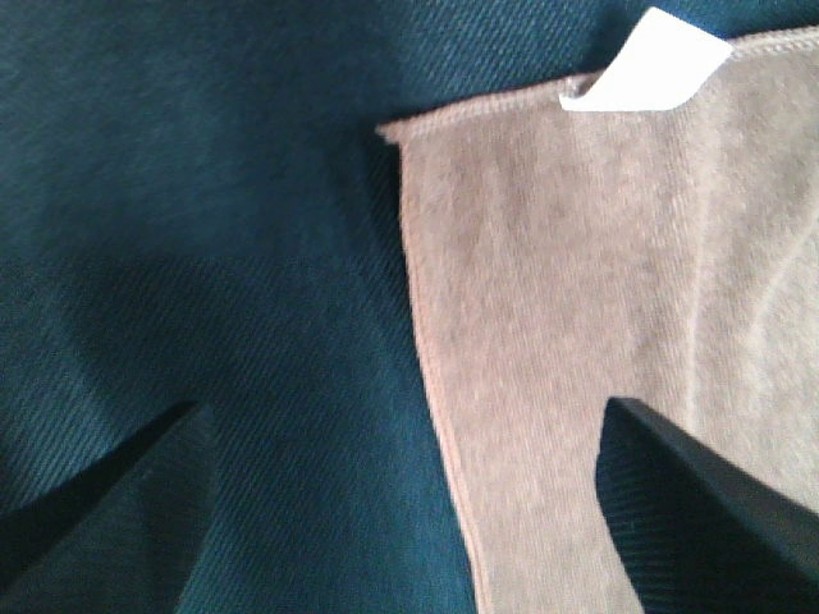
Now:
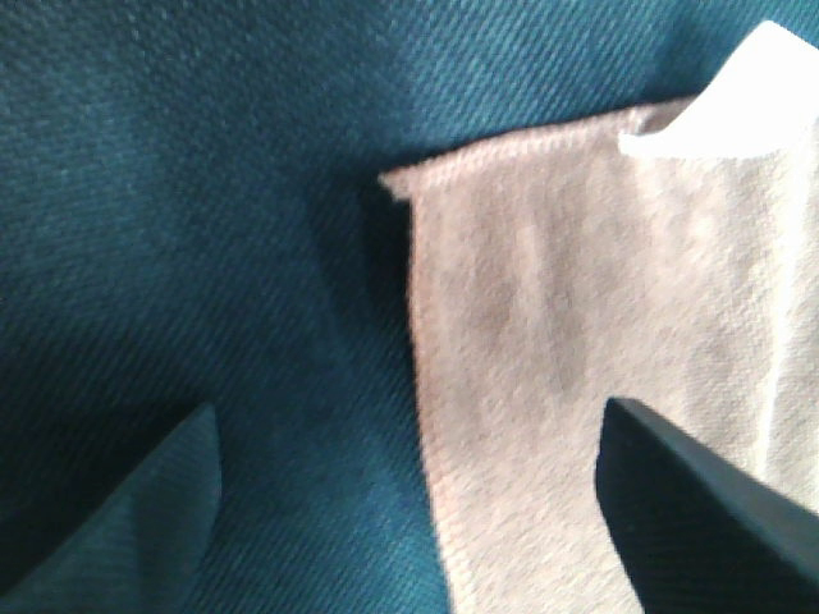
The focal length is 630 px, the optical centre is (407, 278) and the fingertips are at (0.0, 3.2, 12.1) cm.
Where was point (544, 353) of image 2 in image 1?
[507, 266]
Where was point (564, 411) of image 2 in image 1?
[527, 313]
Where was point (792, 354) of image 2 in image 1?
[715, 275]
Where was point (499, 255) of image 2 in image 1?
[470, 190]
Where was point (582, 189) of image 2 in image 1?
[533, 140]
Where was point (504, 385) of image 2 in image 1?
[478, 292]
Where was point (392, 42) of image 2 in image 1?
[385, 32]
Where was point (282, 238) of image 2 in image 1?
[307, 178]
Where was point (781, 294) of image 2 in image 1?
[699, 223]
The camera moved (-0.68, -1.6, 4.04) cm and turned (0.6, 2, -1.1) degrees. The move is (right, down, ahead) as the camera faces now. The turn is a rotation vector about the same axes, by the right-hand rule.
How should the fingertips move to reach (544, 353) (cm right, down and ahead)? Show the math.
In image 1: (507, 266)
Lens distortion: small
Corrected for the turn = (507, 266) rotated by (-0.6, -2, 1.1) degrees = (485, 274)
Disparity in y = 274 - 353 = -79 px
Pixels from centre = 274 - 278 = -4 px
Depth = (focal length * move down - pixels from centre * move ahead) / disparity = (630 * (-1.6) - (-4) * 4.04) / (-79) = (-1008 - (-16.16)) / (-79) = -991.84 / (-79) = 12.6 cm
Right of the camera = (x - centre x) * depth / focal length = (544 - 407) * 12.6 / 630 = 2.7 cm
Down from the camera = (y - centre y) * depth / focal length = (353 - 278) * 12.6 / 630 = 1.5 cm
From the fingertips = (right, down, depth) - fingertips = (2.7, 1.5, 12.6) - (0.0, 3.2, 12.1) = (2.7, -1.7, 0.5) cm
Between the fingers? maybe
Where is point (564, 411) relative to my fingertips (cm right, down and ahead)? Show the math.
In image 1: (527, 313)
Lens distortion: small
Corrected for the turn = (527, 313) rotated by (-0.6, -2, 1.1) degrees = (504, 321)
Disparity in y = 321 - 411 = -90 px
Pixels from centre = 321 - 278 = 43 px
Depth = (focal length * move down - pixels from centre * move ahead) / disparity = (630 * (-1.6) - 43 * 4.04) / (-90) = (-1008 - 173.72) / (-90) = -1181.72 / (-90) = 13.1 cm
Right of the camera = (x - centre x) * depth / focal length = (564 - 407) * 13.1 / 630 = 3.3 cm
Down from the camera = (y - centre y) * depth / focal length = (411 - 278) * 13.1 / 630 = 2.8 cm
From the fingertips = (right, down, depth) - fingertips = (3.3, 2.8, 13.1) - (0.0, 3.2, 12.1) = (3.3, -0.4, 1.0) cm
Between the fingers? maybe
